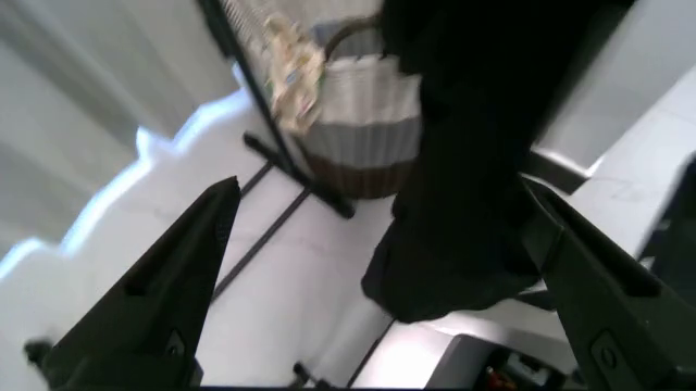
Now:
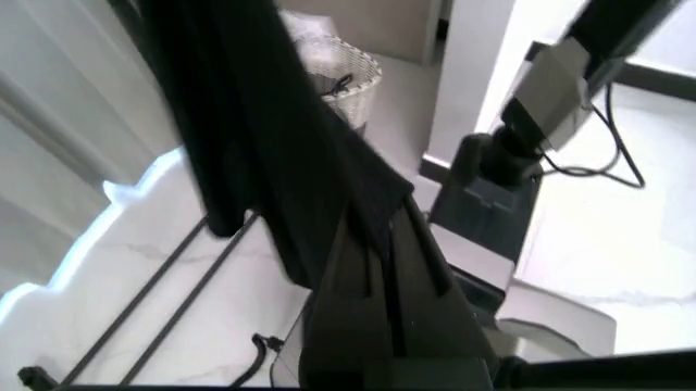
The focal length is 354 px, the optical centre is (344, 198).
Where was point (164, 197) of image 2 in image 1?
[200, 156]
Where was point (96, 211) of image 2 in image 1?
[119, 165]
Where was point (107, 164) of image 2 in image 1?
[139, 112]
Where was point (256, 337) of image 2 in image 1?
[299, 368]
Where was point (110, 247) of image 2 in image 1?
[134, 209]
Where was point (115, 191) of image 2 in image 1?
[147, 144]
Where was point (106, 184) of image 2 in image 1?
[138, 134]
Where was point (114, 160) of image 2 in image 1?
[149, 107]
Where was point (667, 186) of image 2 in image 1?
out of view
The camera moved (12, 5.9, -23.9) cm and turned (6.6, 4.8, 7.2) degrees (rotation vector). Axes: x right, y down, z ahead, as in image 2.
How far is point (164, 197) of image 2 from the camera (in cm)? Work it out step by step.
Match in image 1: (200, 156)
Lens distortion: small
Corrected for the turn = (200, 156) rotated by (-6.6, -4.8, -7.2) degrees = (163, 217)
Parallax in y = 217 - 197 = 20 px
Pixels from centre = 217 - 198 = 19 px
Depth = (focal length * move down - pixels from centre * move ahead) / parallax = (354 * 5.9 - 19 * (-23.9)) / 20 = (2088.6 - (-454.1)) / 20 = 2542.7 / 20 = 127.1 cm
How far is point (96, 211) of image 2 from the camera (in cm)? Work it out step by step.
Match in image 1: (119, 165)
Lens distortion: small
Corrected for the turn = (119, 165) rotated by (-6.6, -4.8, -7.2) degrees = (75, 237)
Parallax in y = 237 - 211 = 26 px
Pixels from centre = 237 - 198 = 39 px
Depth = (focal length * move down - pixels from centre * move ahead) / parallax = (354 * 5.9 - 39 * (-23.9)) / 26 = (2088.6 - (-932.1)) / 26 = 3020.7 / 26 = 116.2 cm
